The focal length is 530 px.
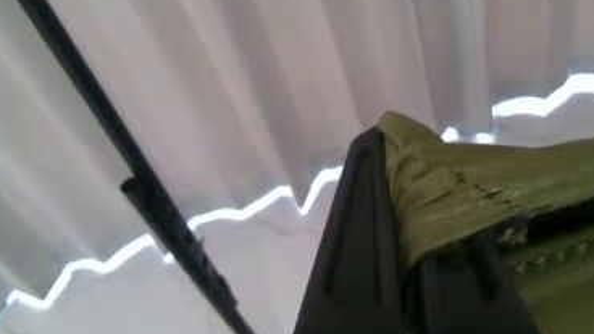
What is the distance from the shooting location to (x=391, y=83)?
137.2 cm

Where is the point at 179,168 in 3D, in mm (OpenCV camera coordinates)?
(-307, 4, 1434)

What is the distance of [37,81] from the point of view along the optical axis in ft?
3.886

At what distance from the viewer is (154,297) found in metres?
1.440

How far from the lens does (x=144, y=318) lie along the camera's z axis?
1402 millimetres

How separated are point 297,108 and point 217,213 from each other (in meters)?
0.409

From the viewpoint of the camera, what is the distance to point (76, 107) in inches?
48.70

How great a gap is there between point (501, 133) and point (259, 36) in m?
0.762

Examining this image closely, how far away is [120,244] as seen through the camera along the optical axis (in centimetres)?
154.8

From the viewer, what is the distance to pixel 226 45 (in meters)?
1.204

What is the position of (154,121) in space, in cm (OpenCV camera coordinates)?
(-34.8, -11.3, 132.4)

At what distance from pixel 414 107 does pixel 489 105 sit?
0.219 metres

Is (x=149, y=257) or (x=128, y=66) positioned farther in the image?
(x=149, y=257)

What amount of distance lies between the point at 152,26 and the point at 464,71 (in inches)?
31.12

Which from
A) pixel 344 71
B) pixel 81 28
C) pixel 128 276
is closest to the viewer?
pixel 81 28

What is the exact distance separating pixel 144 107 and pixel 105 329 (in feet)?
1.960

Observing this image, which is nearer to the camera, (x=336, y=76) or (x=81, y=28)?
(x=81, y=28)

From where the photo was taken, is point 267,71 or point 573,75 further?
point 573,75

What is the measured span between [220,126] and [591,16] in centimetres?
105.6

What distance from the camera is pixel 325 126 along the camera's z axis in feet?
4.725

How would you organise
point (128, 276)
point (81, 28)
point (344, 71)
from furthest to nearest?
point (128, 276) → point (344, 71) → point (81, 28)

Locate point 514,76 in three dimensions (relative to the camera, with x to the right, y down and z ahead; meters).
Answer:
(0.628, -0.260, 1.440)

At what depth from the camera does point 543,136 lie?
1.418 meters
